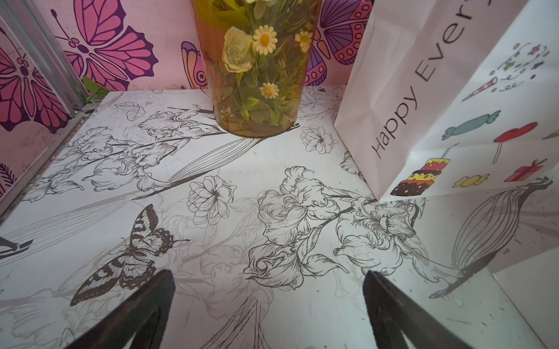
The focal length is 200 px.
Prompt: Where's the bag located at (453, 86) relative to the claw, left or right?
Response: right

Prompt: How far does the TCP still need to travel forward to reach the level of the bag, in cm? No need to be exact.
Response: 8

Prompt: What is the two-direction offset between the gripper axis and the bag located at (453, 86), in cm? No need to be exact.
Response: right by 13, up by 8

